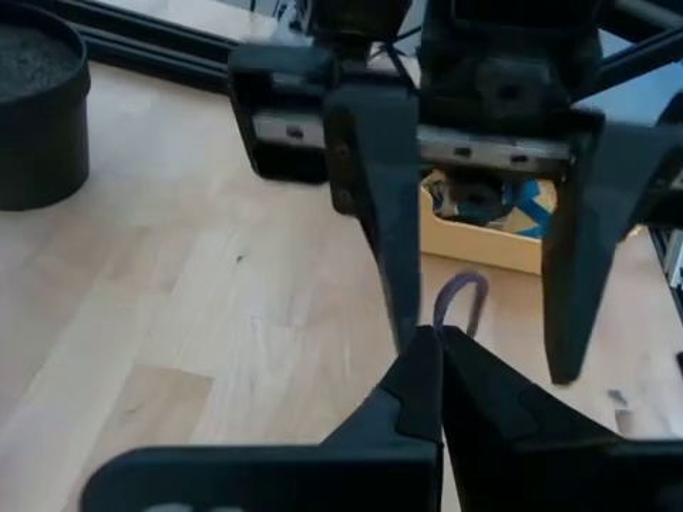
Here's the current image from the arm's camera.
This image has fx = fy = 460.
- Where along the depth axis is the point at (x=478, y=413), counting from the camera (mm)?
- About 68 mm.
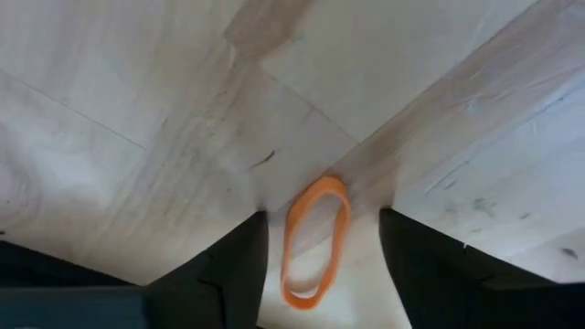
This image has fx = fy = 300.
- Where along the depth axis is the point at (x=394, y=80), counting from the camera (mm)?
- About 74 mm.
